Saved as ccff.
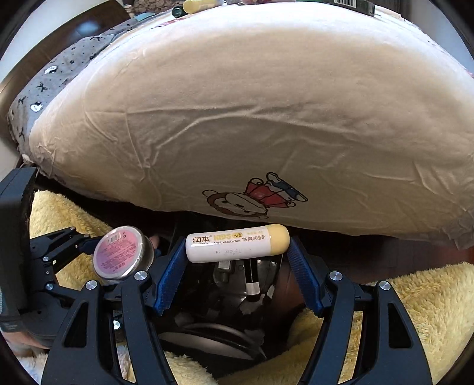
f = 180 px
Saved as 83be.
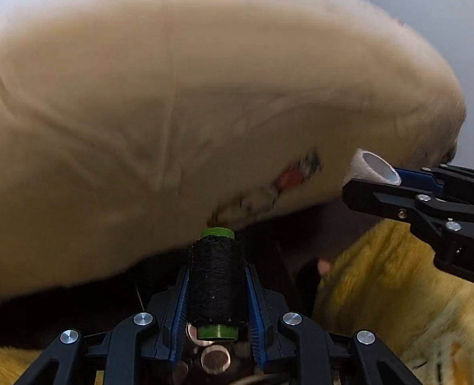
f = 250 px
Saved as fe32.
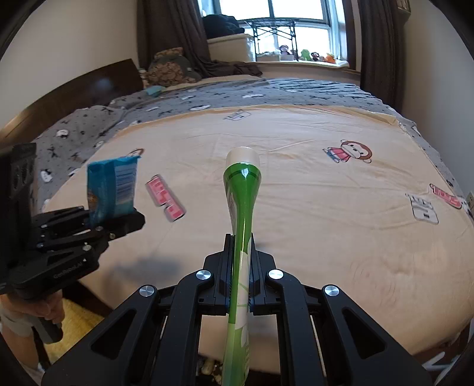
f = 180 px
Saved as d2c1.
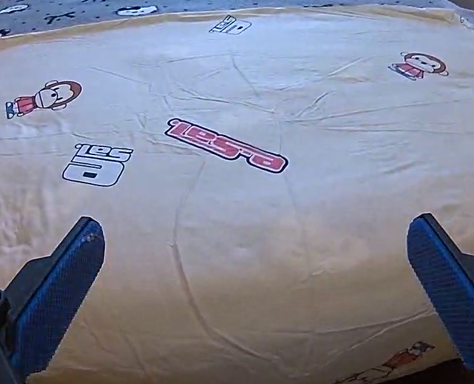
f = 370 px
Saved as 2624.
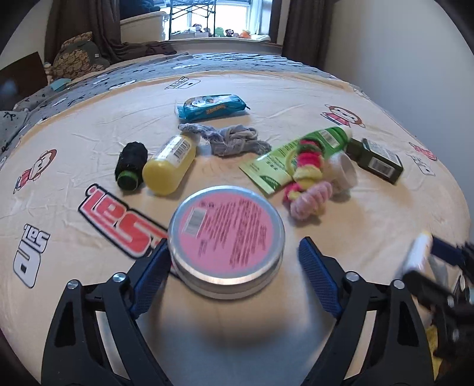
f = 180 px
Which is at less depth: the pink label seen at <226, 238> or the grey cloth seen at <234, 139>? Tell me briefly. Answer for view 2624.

The pink label, by the look of it.

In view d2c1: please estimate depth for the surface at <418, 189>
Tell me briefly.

The depth is 338 mm.

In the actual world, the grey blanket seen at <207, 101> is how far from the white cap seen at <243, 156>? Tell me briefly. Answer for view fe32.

Approximately 748 mm.

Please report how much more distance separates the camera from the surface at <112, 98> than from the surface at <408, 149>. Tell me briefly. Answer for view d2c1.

About 92 mm further away.

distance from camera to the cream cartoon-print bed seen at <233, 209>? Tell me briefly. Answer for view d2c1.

The depth is 328 mm.

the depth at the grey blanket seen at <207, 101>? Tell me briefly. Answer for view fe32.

About 742 mm.

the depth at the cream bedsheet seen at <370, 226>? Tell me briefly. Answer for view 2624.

It's 129 mm away.

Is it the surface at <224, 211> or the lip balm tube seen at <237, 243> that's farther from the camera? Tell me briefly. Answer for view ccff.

It would be the surface at <224, 211>.

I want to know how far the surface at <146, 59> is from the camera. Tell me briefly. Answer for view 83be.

That's 100 mm.

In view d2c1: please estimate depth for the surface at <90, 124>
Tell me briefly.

That's 424 mm.

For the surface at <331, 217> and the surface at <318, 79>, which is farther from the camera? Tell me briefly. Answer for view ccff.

Farther: the surface at <331, 217>

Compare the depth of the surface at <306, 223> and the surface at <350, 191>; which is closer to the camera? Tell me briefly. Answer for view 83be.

Looks like the surface at <350, 191>.

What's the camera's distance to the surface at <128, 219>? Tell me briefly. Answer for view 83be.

Looks like 156 mm.

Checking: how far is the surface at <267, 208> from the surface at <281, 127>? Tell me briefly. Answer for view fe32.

Close to 277 mm.

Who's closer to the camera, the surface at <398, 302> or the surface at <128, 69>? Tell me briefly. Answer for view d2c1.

The surface at <398, 302>.

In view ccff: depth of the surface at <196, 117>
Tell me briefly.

Somewhere near 110 mm.

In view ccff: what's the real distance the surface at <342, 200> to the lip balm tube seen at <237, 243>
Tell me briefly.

99 mm

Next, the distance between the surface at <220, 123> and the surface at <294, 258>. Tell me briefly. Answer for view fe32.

Just about 440 mm.

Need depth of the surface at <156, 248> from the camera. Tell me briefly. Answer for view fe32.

Roughly 226 mm.

